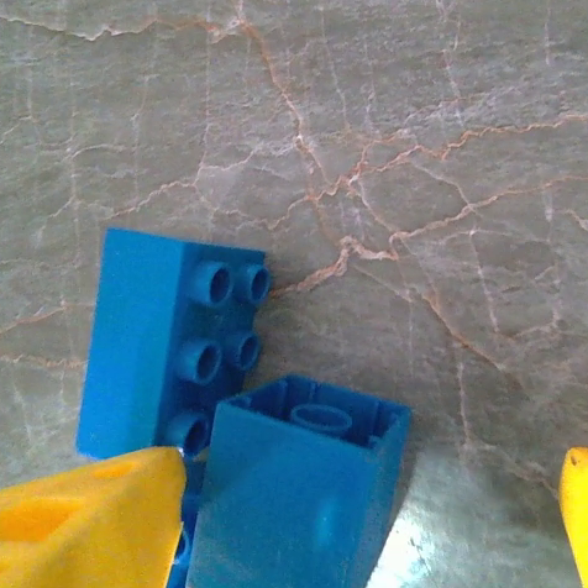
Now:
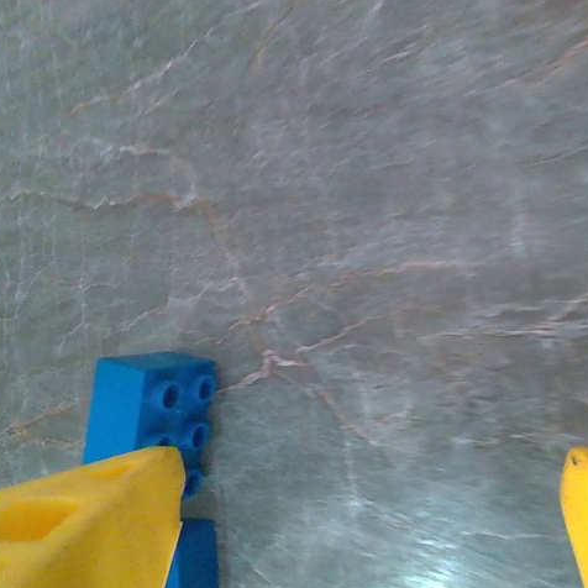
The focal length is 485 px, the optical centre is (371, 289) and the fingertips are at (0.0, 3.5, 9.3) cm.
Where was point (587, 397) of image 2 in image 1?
out of view
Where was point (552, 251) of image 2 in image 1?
out of view
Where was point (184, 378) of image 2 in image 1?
[236, 263]
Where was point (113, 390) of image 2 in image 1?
[133, 278]
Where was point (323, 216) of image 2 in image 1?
[440, 47]
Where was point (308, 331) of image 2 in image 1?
[409, 211]
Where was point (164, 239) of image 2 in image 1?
[195, 82]
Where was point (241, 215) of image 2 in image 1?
[313, 47]
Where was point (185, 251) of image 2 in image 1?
[226, 99]
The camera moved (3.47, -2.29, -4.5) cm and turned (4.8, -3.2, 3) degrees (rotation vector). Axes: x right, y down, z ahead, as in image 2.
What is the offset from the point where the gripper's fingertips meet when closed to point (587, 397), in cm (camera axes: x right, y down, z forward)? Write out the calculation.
In image 1: out of view, so can't triangulate
Depth by eye: about 12.8 cm
Right of the camera = (x - centre x) * depth / focal length = (587 - 371) * 12.8 / 485 = 5.7 cm
Down from the camera = (y - centre y) * depth / focal length = (397 - 289) * 12.8 / 485 = 2.9 cm
Offset = (right, down, depth) - fingertips = (5.7, 2.9, 12.8) - (0.0, 3.5, 9.3) = (5.7, -0.6, 3.5) cm
Between the fingers? no
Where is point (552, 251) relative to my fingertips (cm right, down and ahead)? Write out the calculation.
In image 1: out of view, so can't triangulate
Depth by eye: about 13.3 cm
Right of the camera = (x - centre x) * depth / focal length = (552 - 371) * 13.3 / 485 = 5.0 cm
Down from the camera = (y - centre y) * depth / focal length = (251 - 289) * 13.3 / 485 = -1.0 cm
Offset = (right, down, depth) - fingertips = (5.0, -1.0, 13.3) - (0.0, 3.5, 9.3) = (5.0, -4.5, 4.0) cm
Between the fingers? no
